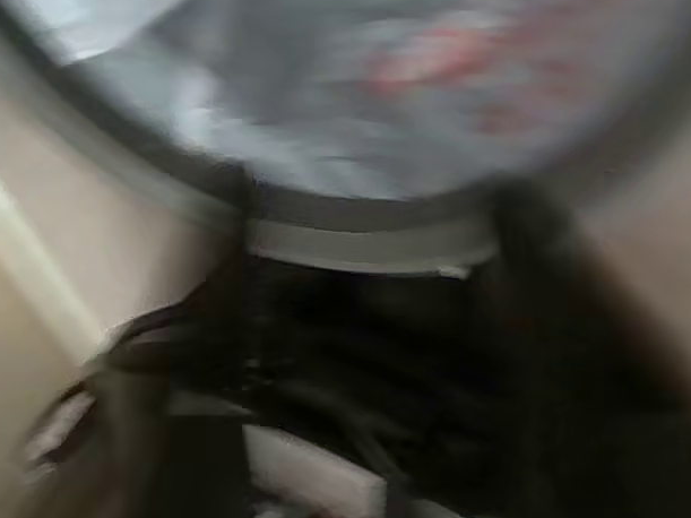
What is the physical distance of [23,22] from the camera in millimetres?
212

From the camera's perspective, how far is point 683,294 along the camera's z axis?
548mm

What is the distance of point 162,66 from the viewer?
216 mm

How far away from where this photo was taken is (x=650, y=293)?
0.561 meters

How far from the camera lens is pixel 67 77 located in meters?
0.220

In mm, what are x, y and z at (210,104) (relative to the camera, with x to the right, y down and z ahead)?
(-40, -46, 214)

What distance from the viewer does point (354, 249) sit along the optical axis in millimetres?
206

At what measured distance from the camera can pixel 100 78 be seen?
22.0 cm

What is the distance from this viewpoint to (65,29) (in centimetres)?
21.5

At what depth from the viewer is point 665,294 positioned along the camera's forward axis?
0.556m
